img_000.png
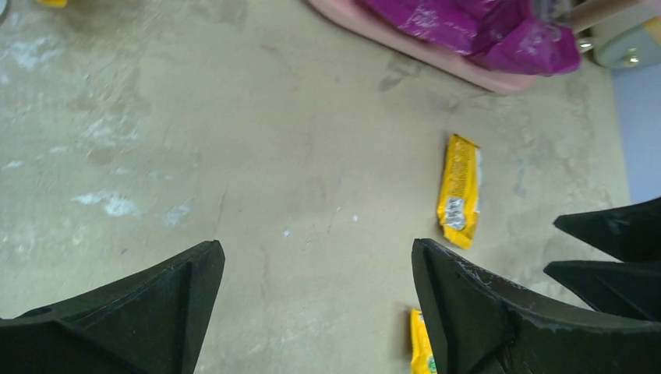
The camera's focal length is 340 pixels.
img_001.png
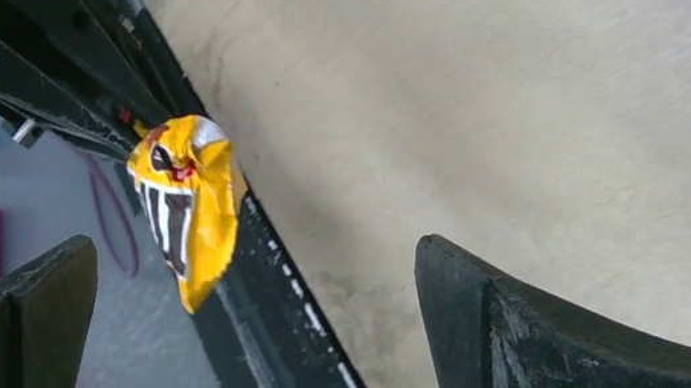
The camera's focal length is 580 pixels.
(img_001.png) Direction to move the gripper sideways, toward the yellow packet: left.
